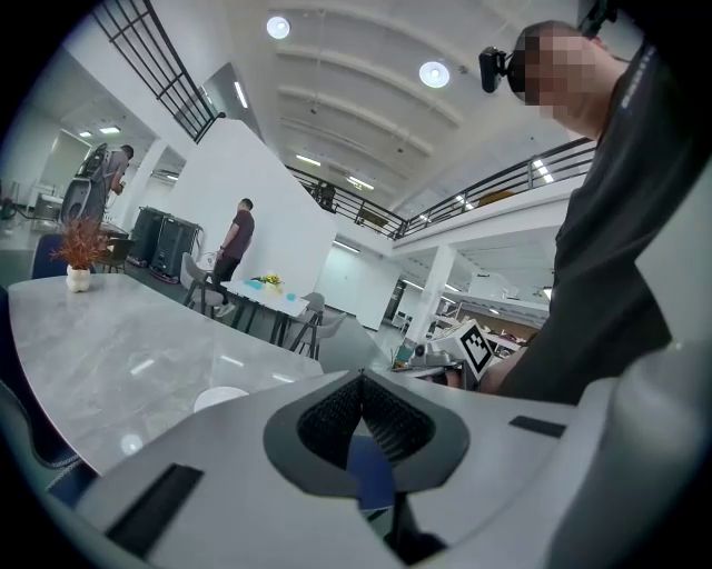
depth to the spot at pixel (447, 239) (m) = 2.60
the spot at pixel (261, 315) / the spot at pixel (405, 407) distance (m) = 3.28
the spot at pixel (261, 315) observed depth (m) = 2.78
line length the spot at pixel (245, 318) to the spot at pixel (269, 141) (m) = 6.52
farther item, the spot at pixel (269, 141) vs the spot at pixel (438, 250) = spot at pixel (269, 141)
